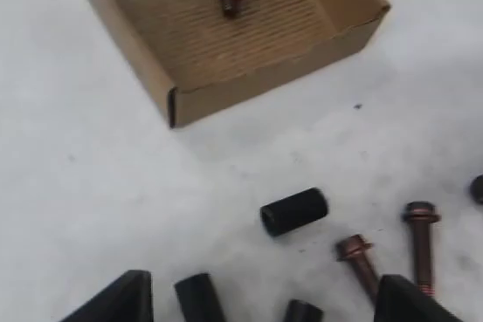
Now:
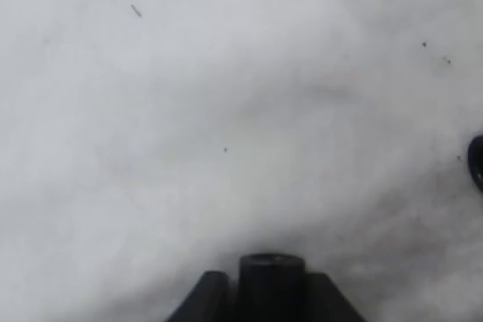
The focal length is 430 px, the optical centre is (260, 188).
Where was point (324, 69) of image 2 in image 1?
[182, 181]
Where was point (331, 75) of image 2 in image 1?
[187, 183]
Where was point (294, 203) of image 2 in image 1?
[172, 253]
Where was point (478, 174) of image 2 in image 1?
[265, 226]
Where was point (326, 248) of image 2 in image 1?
[192, 276]
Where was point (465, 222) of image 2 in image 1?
[266, 254]
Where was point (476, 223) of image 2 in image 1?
[272, 253]
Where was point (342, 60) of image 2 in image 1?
[192, 176]
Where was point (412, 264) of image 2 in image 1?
[241, 280]
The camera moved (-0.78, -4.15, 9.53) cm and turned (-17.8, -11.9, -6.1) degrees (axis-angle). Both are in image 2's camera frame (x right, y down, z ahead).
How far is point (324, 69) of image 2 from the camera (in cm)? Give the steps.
Same point in image 1: (182, 181)
Lens distortion: small
Corrected for the turn = (182, 181) rotated by (17.8, 11.9, 6.1) degrees = (279, 39)
Disparity in x = 279 - 324 = -45 px
Pixels from centre = 279 - 260 = 19 px
Depth = (focal length × move right - pixels from centre × move ahead) / disparity = (430 × (-0.78) - 19 × 9.53) / (-45) = (-335.4 - 181.07) / (-45) = -516.47 / (-45) = 11.5 cm
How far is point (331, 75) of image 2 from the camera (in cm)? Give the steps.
Same point in image 1: (187, 183)
Lens distortion: small
Corrected for the turn = (187, 183) rotated by (17.8, 11.9, 6.1) degrees = (284, 42)
Disparity in x = 284 - 331 = -47 px
Pixels from centre = 284 - 260 = 24 px
Depth = (focal length × move right - pixels from centre × move ahead) / disparity = (430 × (-0.78) - 24 × 9.53) / (-47) = (-335.4 - 228.72) / (-47) = -564.12 / (-47) = 12.0 cm
